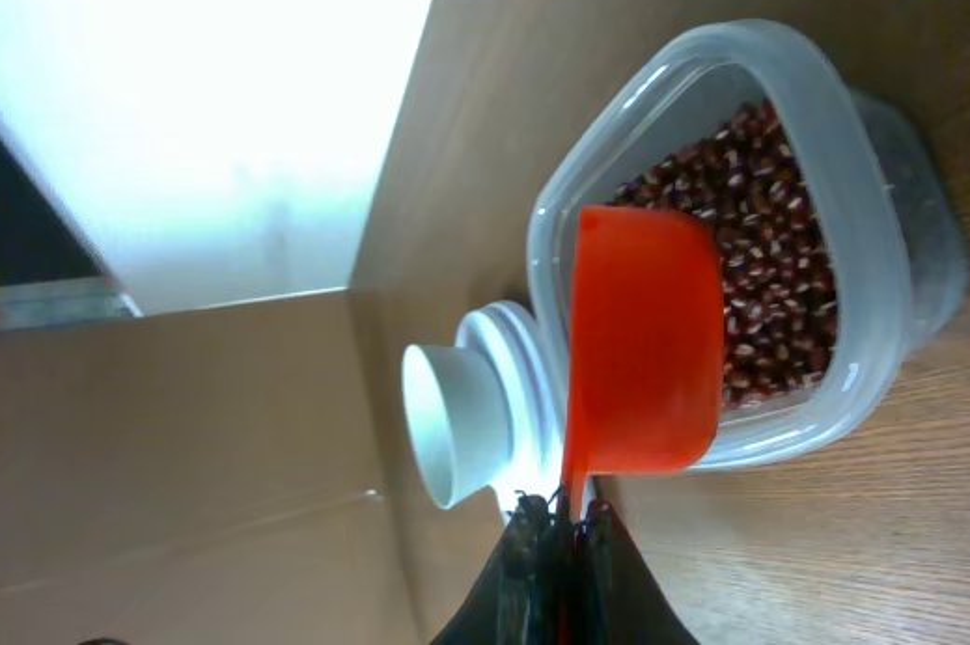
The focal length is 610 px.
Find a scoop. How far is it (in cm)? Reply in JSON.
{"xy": [646, 329], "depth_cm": 10.9}
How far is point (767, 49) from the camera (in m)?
0.141
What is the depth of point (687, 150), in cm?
21.2
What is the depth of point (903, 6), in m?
0.184
